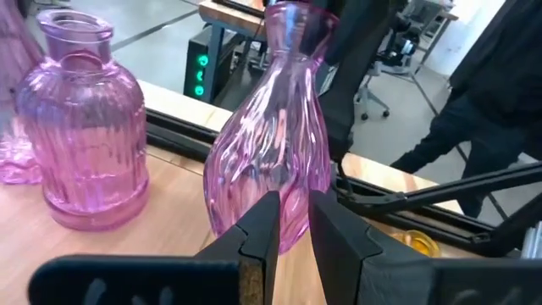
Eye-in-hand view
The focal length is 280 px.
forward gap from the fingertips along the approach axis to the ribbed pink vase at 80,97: 4.1 centimetres
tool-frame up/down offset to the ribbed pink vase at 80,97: 3.6 centimetres up
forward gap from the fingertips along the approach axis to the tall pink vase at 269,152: 1.2 centimetres
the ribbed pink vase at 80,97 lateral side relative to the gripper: left
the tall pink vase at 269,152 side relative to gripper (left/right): left
